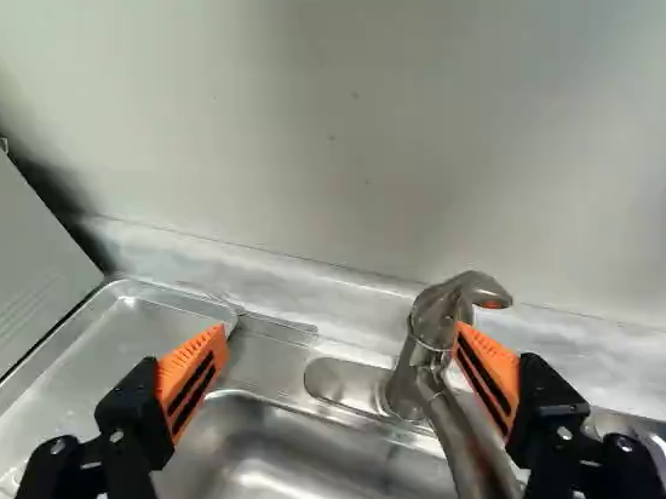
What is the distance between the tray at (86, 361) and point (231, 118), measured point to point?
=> That's roughly 383 millimeters.
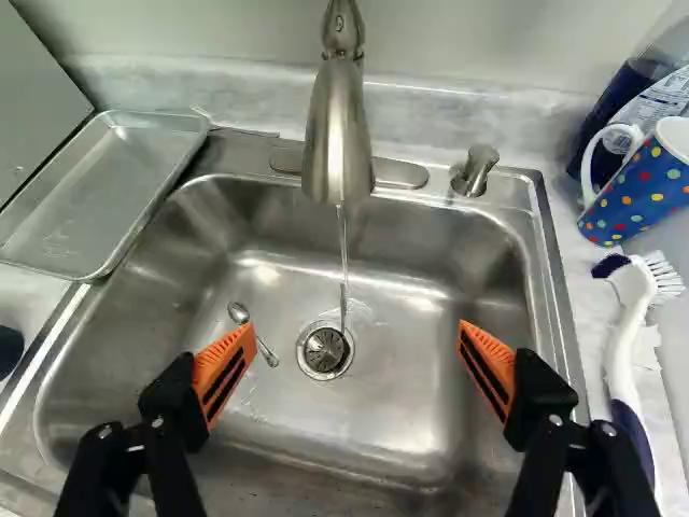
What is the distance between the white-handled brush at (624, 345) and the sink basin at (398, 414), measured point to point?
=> That's roughly 327 millimeters.
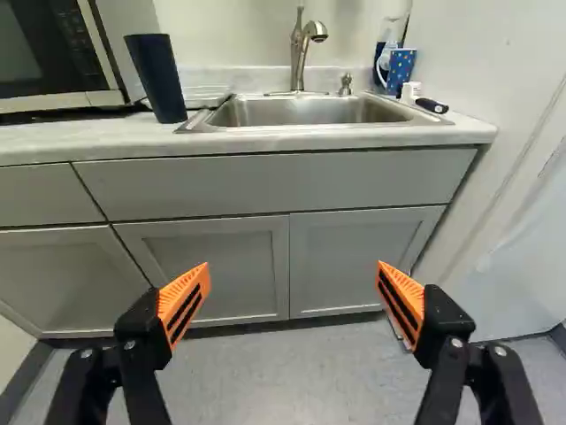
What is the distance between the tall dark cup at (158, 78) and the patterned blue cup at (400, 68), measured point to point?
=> That's roughly 788 millimeters.
